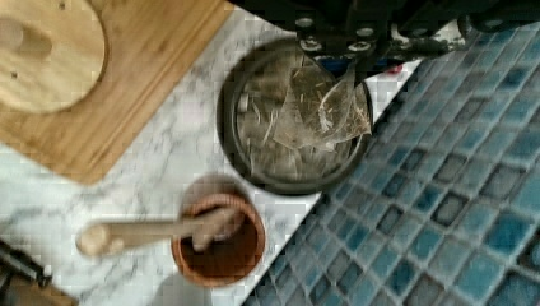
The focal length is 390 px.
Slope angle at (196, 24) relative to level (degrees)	2°
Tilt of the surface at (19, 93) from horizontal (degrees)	2°
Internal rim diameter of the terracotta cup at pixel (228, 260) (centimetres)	8 cm
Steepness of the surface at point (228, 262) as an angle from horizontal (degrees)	90°
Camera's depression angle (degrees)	79°
